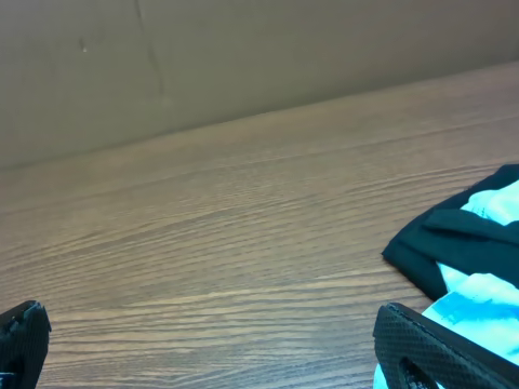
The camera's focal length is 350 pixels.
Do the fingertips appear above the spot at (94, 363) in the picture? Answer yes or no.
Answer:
yes
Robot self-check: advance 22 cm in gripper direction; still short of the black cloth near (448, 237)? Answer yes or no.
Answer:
no
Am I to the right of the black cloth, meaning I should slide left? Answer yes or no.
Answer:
no
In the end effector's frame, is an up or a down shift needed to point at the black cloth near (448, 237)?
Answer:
down
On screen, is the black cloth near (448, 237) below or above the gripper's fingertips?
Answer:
above
